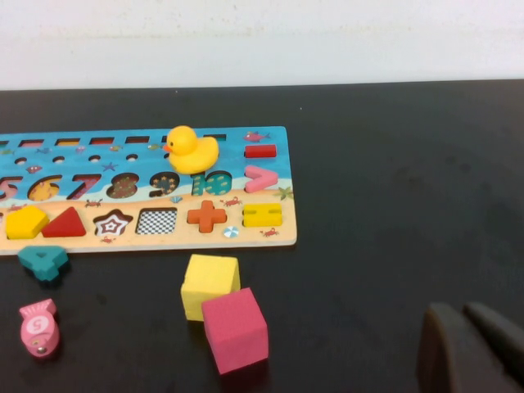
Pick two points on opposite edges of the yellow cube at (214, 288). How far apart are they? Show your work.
True size ~ 3.8 cm
Opposite edges: (181, 286), (236, 290)
Size in pixels = sqrt((236 - 181)**2 + (290 - 286)**2) = 55 px
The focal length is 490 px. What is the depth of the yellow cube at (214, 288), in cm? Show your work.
Distance from the camera = focal length * true size / size in pixels = 490 * 3.8 / 55 = 33.9 cm
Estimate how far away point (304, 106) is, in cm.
57.3
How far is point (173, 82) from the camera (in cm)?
62.5
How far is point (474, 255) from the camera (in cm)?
39.7
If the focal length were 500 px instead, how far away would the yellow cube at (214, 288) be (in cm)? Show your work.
Distance from the camera = focal length * true size / size in pixels = 500 * 3.8 / 55 = 34.5 cm
